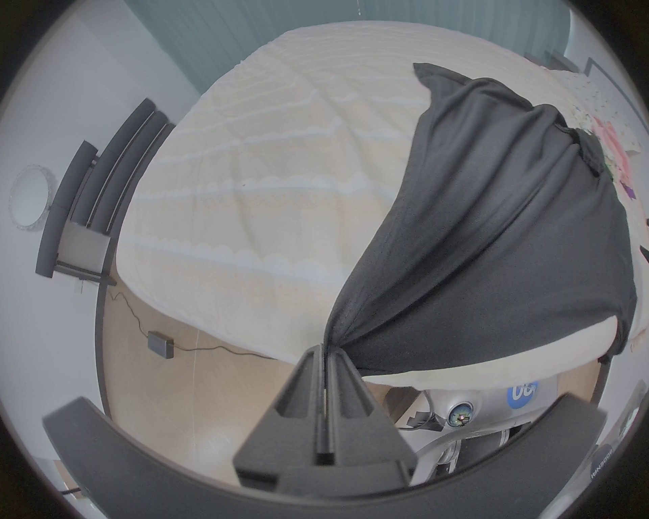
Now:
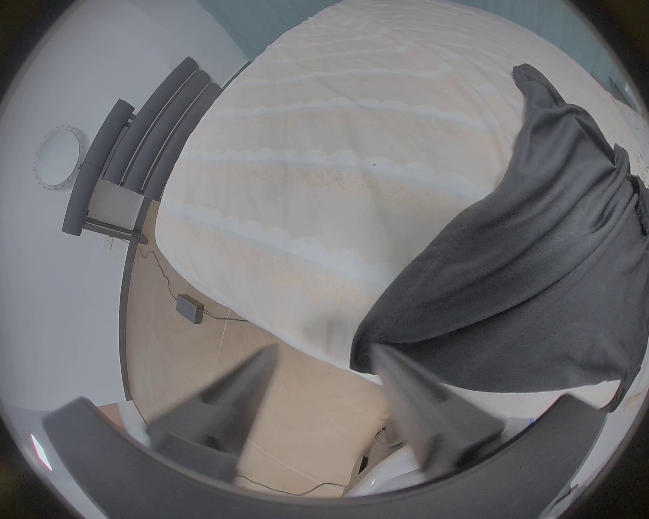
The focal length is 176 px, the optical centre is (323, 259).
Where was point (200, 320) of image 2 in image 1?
[171, 355]
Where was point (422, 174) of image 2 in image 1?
[272, 182]
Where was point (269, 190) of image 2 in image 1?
[185, 216]
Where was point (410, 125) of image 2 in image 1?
[273, 149]
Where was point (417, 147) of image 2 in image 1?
[273, 164]
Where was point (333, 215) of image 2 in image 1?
[216, 225]
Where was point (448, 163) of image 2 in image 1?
[292, 168]
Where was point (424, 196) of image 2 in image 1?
[270, 197]
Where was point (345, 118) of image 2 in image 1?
[234, 155]
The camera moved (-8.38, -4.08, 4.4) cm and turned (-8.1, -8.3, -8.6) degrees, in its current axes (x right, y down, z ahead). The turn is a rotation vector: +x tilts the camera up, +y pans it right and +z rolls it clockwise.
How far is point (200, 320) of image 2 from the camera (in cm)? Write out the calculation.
Match in image 1: (171, 355)
Lens distortion: too large to triangulate
Depth ≈ 72.6 cm
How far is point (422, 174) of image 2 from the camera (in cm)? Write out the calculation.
Match in image 1: (272, 182)
Lens distortion: too large to triangulate
Depth ≈ 10.6 cm
